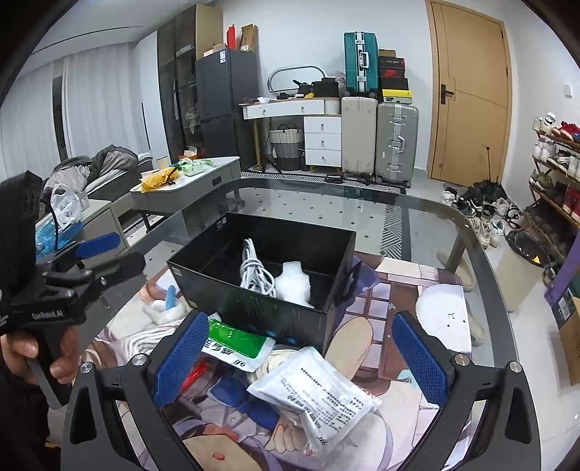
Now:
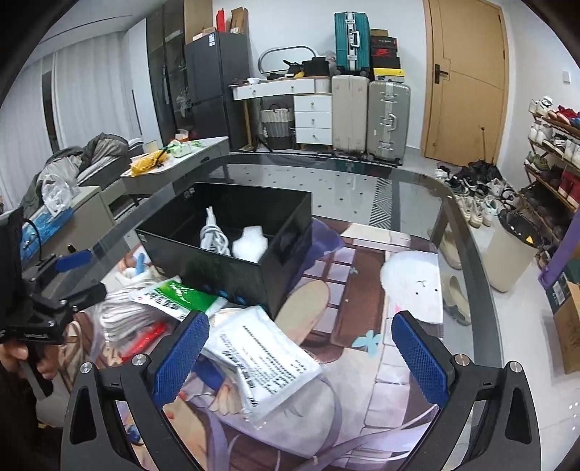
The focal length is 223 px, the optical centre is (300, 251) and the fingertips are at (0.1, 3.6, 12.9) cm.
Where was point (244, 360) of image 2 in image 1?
[306, 402]
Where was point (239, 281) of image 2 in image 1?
[292, 324]
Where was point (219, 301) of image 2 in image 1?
[268, 342]
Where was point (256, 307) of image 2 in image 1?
[310, 349]
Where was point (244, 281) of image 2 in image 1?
[299, 324]
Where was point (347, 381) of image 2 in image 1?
[395, 411]
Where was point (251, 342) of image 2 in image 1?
[310, 384]
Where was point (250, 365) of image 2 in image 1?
[313, 406]
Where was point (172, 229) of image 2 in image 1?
[204, 261]
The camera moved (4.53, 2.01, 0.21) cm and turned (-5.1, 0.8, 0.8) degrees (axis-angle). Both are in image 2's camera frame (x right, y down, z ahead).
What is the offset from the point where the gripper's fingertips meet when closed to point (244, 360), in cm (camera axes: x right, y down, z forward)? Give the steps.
Match in image 1: (306, 402)
Lens distortion: too large to triangulate
Depth ≈ 14.4 cm
Right of the camera ≈ -4.1 cm
Down from the camera ≈ 7.9 cm
From the fingertips = (right, down, depth) - fingertips = (-4.1, 7.9, 14.4) - (0.1, 3.6, 12.9) = (-4.2, 4.3, 1.5) cm
Would the fingertips close on that exact spot? no
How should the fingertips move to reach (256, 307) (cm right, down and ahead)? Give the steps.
Match in image 1: (310, 349)
Lens distortion: small
Corrected for the turn = (310, 349) rotated by (5.1, -0.8, -0.8) degrees = (308, 326)
Shift in x = 308 - 256 = 52 px
Pixels from centre = 308 - 300 = 8 px
Depth = (focal length × move right - pixels from centre × move ahead) / shift = (223 × 4.53 - 8 × 0.21) / 52 = (1010.19 - 1.68) / 52 = 1008.51 / 52 = 19.4 cm
Right of the camera ≈ -4.0 cm
Down from the camera ≈ 5.1 cm
From the fingertips = (right, down, depth) - fingertips = (-4.0, 5.1, 19.4) - (0.1, 3.6, 12.9) = (-4.1, 1.5, 6.5) cm
Would the fingertips close on that exact spot? no
